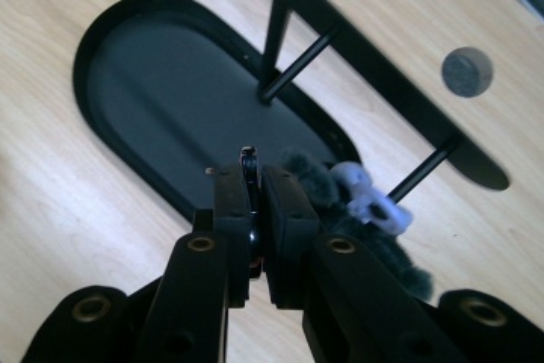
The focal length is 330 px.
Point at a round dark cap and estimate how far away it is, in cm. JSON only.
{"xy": [469, 71], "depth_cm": 31.8}
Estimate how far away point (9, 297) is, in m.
0.318
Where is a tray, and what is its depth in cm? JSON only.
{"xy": [154, 83], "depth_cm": 32.1}
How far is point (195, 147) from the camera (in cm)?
31.8
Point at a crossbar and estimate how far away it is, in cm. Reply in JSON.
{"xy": [390, 83], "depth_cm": 13.2}
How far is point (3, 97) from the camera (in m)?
0.325
